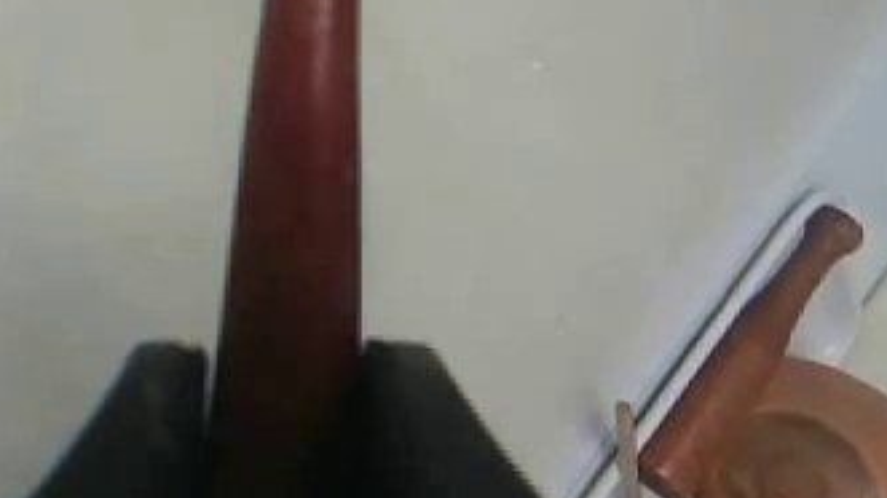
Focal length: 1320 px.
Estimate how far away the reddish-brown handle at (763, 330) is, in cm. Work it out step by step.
Physical span ≈ 14.3 cm
Edge pixels: (657, 489), (843, 214)
Span in the image = sqrt((843 - 657)^2 + (489 - 214)^2) = 332 px
Depth = focal length * physical span / span in the image = 1320 * 14.3 / 332 = 56.9 cm
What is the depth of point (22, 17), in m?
0.247
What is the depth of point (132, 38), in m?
0.269
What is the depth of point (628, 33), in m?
0.425
